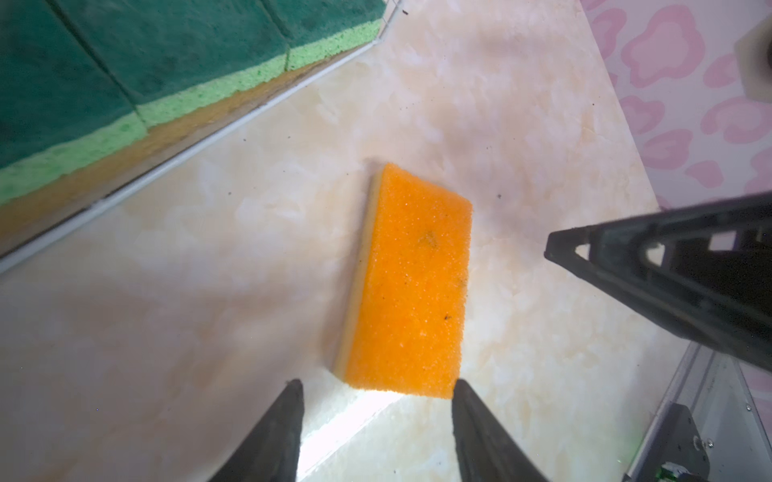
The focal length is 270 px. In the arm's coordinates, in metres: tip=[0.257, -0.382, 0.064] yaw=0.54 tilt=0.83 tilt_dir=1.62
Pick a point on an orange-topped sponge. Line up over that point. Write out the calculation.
Orange-topped sponge: pixel (400, 345)
Spot straight below the gripper: (324, 368)
Error right in the picture ~ 0.034 m
Error up in the picture ~ 0.011 m
Picture right, in the arm's axes = (cos(yaw), sin(yaw)) = (cos(0.54), sin(0.54)) = (0.858, 0.514)
Picture up, in the arm's axes = (-sin(yaw), cos(yaw)) = (-0.514, 0.858)
Move = error right * picture right + error up * picture up = 0.034 * (0.858, 0.514) + 0.011 * (-0.514, 0.858) = (0.024, 0.027) m
Goal = tip + move = (0.257, -0.382) + (0.024, 0.027) = (0.281, -0.355) m
Distance to move = sqrt(0.024**2 + 0.027**2) = 0.036 m
Lined up already (within 0.02 m)? 0.036 >= 0.02, so no
